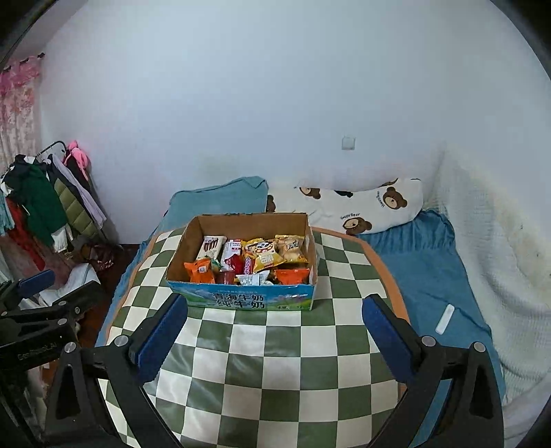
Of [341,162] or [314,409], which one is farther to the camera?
[341,162]

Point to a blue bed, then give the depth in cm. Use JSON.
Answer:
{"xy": [424, 262], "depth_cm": 91.6}

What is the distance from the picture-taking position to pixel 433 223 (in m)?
1.069

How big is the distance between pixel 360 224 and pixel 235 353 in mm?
986

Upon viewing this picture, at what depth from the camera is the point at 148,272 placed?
0.580 m

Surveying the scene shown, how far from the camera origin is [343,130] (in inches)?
43.60

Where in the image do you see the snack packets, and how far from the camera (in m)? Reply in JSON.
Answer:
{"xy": [258, 262], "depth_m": 0.513}

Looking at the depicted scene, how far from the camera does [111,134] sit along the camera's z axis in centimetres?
113.4

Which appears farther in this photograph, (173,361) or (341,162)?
(341,162)

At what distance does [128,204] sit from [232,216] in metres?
1.542

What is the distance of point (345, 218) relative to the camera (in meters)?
1.193

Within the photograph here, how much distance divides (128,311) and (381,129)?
4.897 ft

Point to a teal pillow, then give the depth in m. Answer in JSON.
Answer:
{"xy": [220, 200], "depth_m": 1.336}

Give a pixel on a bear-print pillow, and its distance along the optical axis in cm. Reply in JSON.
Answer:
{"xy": [362, 203], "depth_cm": 119.9}

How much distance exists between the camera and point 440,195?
1091 mm

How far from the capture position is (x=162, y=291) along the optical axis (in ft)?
1.690

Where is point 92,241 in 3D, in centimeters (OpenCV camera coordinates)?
(-200.1, 8.4, 169.7)

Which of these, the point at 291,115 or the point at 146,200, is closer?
the point at 291,115

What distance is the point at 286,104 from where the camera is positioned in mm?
1046

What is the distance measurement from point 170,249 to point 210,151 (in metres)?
0.856

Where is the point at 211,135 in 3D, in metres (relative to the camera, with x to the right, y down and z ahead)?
(-0.397, -0.617, 1.192)
